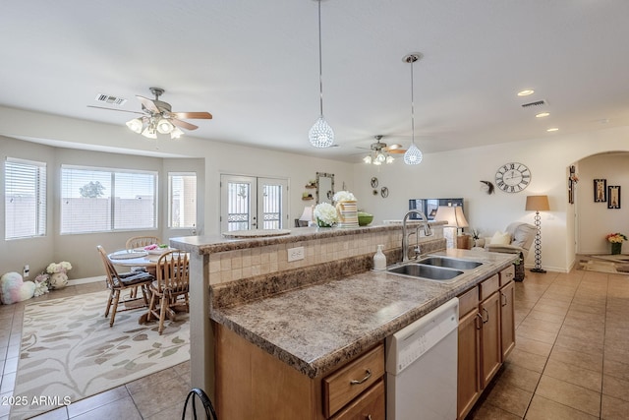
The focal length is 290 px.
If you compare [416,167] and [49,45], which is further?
[416,167]

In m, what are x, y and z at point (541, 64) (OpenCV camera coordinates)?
(2.12, -1.36, 2.73)

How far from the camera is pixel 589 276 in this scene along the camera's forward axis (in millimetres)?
5250

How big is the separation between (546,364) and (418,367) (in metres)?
2.06

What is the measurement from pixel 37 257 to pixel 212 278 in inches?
209

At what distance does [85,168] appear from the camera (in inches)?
206

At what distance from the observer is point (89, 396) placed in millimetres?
2100

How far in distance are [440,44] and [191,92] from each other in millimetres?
2659

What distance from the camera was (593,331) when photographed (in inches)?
119

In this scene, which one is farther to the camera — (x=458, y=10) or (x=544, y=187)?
(x=544, y=187)

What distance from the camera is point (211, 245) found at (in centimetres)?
126

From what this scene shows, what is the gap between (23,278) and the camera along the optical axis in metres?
4.49

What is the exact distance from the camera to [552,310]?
363cm

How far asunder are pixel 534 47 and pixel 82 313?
18.5ft

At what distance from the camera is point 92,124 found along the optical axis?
177 inches

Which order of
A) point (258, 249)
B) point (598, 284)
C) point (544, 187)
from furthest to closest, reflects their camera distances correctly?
point (544, 187) > point (598, 284) > point (258, 249)

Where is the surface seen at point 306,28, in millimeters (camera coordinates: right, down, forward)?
(-63, -1370, 2199)

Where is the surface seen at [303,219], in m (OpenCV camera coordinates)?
(-0.23, 0.20, 6.02)

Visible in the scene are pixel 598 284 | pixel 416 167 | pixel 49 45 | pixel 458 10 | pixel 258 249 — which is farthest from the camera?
pixel 416 167

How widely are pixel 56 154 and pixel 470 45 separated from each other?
6.27 m

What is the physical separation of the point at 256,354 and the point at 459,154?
696cm

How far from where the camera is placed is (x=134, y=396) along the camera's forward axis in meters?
2.10

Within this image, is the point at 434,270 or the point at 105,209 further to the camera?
the point at 105,209
